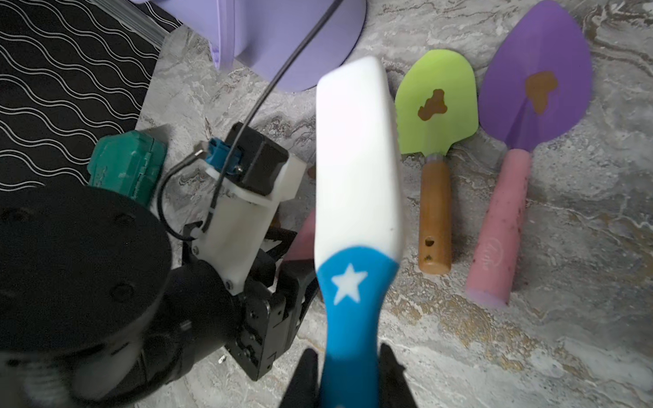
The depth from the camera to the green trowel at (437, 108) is 258 mm.
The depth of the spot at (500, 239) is 176 mm.
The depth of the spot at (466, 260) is 214 mm.
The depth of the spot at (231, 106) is 468 mm.
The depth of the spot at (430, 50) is 282 mm.
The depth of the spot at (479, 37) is 256 mm.
